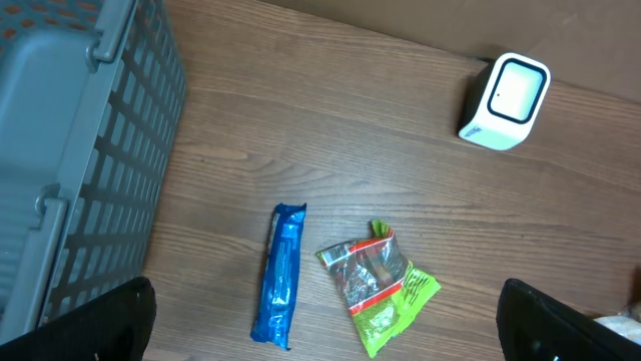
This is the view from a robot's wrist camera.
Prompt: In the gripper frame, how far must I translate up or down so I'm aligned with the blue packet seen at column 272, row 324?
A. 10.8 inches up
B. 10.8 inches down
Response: B

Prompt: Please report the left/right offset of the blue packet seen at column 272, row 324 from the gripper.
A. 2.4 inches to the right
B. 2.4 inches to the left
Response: B

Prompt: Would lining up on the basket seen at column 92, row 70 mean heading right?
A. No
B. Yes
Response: A

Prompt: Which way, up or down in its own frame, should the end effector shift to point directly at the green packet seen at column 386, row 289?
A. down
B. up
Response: A

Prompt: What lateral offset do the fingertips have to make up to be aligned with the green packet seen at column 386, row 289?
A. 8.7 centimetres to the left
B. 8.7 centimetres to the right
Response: B

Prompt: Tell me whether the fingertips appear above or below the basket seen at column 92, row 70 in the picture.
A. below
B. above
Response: A

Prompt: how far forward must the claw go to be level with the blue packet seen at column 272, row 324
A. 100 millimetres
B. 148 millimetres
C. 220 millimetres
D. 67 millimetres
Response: C

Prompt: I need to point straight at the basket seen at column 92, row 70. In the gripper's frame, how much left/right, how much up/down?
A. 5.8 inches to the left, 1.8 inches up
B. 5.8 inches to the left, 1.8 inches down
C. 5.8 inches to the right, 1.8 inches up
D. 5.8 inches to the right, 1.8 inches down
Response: A

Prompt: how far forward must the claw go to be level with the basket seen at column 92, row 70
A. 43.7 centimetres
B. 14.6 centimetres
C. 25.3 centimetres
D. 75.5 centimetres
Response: B

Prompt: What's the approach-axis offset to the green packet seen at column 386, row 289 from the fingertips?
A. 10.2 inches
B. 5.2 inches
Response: A

